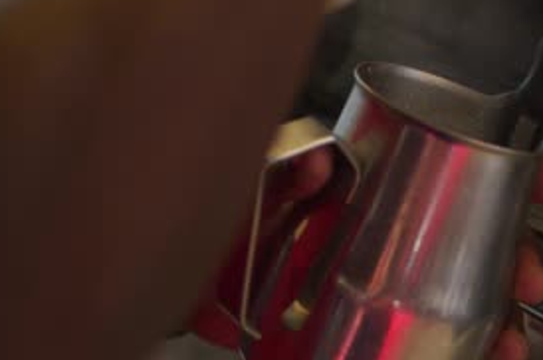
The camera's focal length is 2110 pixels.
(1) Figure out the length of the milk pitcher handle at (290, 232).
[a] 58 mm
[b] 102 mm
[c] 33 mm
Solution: [b] 102 mm
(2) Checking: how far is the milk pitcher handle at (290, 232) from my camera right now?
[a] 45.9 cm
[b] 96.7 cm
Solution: [b] 96.7 cm
